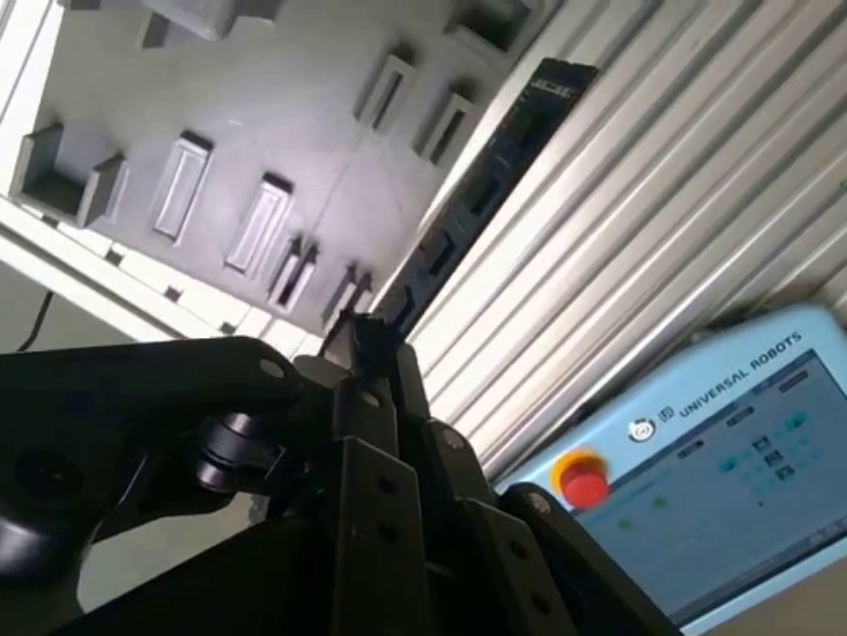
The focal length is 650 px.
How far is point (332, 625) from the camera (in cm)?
6.4
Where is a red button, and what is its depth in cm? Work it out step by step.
Pixel: (586, 487)
Endpoints: (576, 464), (592, 506)
Apparent size = sqrt((592 - 576)**2 + (506 - 464)**2) = 45 px
True size ~ 2.9 cm
Depth = focal length * true size / apparent size = 650 * 2.9 / 45 = 41.9 cm
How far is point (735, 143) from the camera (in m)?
0.35
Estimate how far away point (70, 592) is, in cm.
7.0
